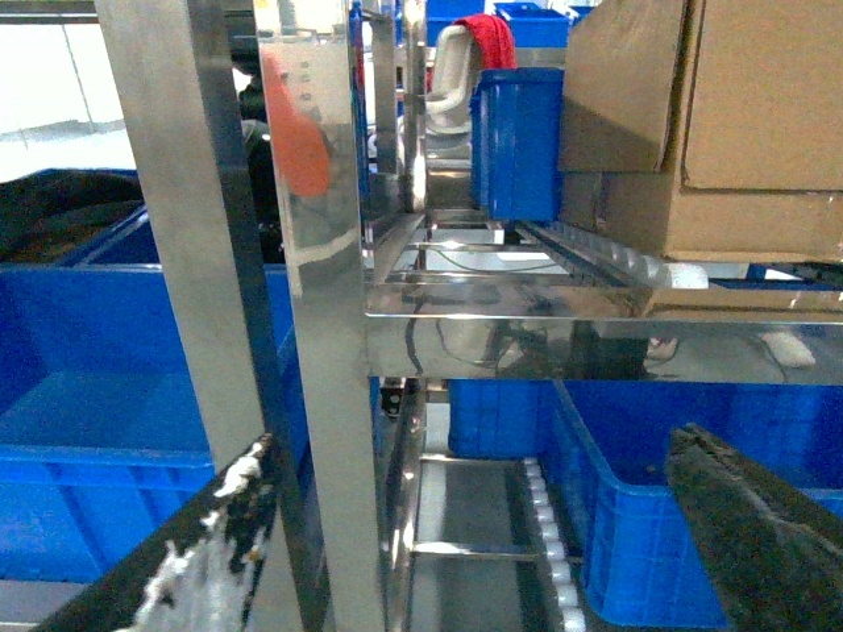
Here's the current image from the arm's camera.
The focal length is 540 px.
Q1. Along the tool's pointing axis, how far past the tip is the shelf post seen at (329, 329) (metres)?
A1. 0.153 metres

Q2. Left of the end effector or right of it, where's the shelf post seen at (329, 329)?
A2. left

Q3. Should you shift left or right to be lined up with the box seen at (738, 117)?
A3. right

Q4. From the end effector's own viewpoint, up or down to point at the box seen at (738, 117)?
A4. up

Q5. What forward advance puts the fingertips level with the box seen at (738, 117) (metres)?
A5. 0.250 metres

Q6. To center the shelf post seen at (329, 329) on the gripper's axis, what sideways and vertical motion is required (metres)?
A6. left 0.060 metres / down 0.065 metres

